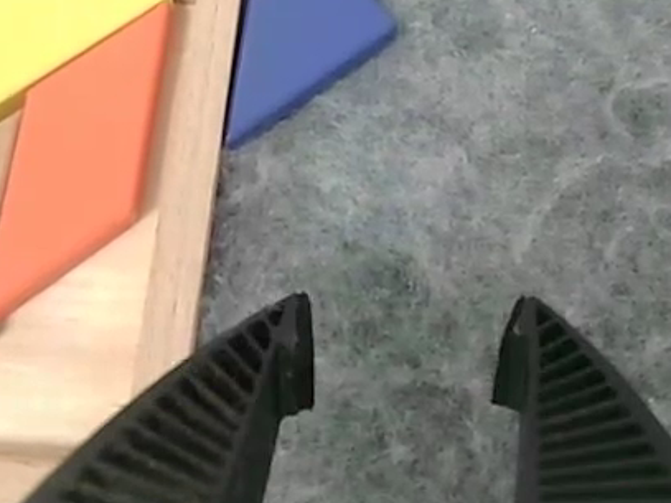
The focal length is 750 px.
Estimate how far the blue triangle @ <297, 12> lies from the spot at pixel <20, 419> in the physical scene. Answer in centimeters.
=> 10.3 cm.
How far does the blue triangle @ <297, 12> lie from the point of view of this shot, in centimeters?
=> 16.7 cm.
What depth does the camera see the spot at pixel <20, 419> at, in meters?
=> 0.152 m.
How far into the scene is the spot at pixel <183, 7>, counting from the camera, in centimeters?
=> 16.5 cm.
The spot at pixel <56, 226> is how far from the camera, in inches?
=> 6.0 in.
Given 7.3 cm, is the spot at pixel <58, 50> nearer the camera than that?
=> No.
